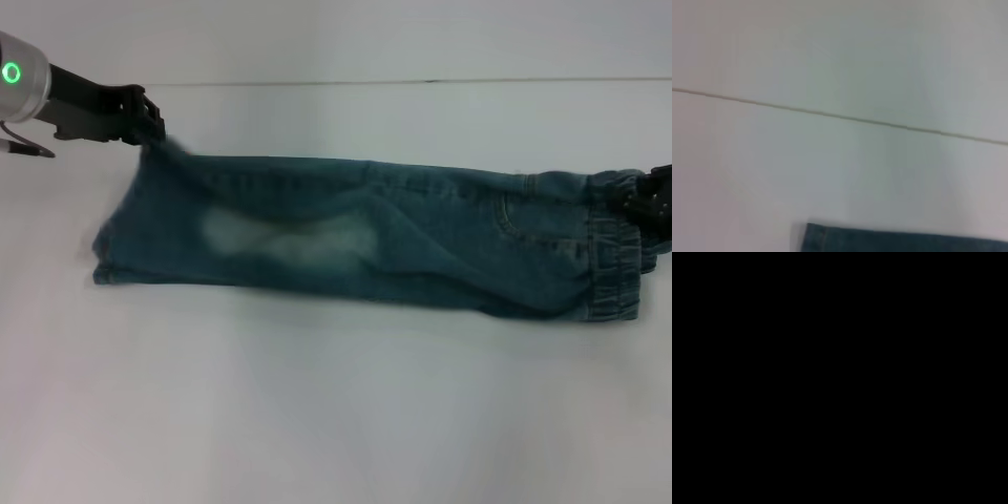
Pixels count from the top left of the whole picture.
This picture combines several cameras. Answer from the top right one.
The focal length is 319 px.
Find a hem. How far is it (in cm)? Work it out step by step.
Location: (813, 239)
Endpoints: (805, 237), (825, 240)
Apparent size = √((825 - 805)² + (240 - 237)²) = 20 px
Physical size ≈ 1.8 cm
Depth = focal length · physical size / apparent size = 319 · 1.8 / 20 = 28.7 cm
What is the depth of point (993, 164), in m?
0.41
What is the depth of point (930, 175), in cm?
36.4
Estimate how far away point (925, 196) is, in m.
0.35
